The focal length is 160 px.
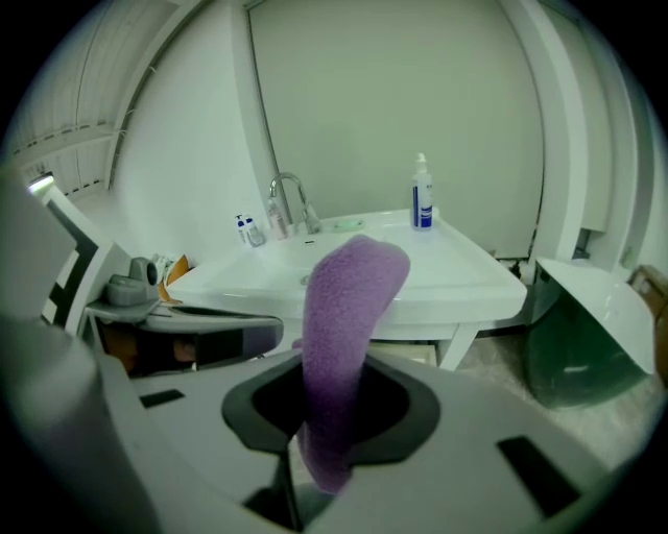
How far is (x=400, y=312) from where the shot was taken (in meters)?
0.207

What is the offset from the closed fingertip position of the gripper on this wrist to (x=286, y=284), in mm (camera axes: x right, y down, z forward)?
(-188, 5, 497)

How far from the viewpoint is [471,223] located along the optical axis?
2.289 feet

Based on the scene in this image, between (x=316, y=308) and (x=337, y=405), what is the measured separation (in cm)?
5.5

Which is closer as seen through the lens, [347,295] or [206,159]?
[347,295]

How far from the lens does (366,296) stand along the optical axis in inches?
3.14

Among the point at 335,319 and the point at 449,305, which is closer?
the point at 335,319

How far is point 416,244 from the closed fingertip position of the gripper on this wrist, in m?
0.382

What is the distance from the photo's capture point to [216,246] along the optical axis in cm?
93.3

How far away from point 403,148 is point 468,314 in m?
0.781

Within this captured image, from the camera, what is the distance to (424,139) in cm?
56.1

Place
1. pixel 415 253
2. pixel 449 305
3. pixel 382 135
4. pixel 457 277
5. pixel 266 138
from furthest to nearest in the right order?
pixel 266 138
pixel 382 135
pixel 415 253
pixel 457 277
pixel 449 305

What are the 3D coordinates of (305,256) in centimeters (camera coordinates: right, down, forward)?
(-12.5, -5.5, 63.3)

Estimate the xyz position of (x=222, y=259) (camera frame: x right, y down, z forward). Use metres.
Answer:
(-0.507, -0.046, 0.618)

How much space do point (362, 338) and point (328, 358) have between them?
0.020 metres

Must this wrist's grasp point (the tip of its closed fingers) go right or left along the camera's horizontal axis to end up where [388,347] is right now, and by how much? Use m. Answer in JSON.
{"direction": "right", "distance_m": 0.138}

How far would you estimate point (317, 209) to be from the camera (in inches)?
33.67

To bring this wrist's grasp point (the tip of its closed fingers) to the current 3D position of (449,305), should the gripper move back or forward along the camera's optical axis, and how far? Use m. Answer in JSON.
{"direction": "forward", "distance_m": 0.075}

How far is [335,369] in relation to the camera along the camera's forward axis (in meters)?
0.070

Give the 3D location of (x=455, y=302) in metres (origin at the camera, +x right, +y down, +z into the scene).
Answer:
(0.158, 0.044, 0.177)

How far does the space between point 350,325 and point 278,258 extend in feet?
2.153

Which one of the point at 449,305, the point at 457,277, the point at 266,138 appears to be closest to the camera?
the point at 449,305

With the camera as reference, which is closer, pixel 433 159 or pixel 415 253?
pixel 415 253

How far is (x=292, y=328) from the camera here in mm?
353

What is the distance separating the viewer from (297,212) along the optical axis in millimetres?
870

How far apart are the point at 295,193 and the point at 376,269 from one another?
0.885m

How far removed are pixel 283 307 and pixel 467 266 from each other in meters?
0.343
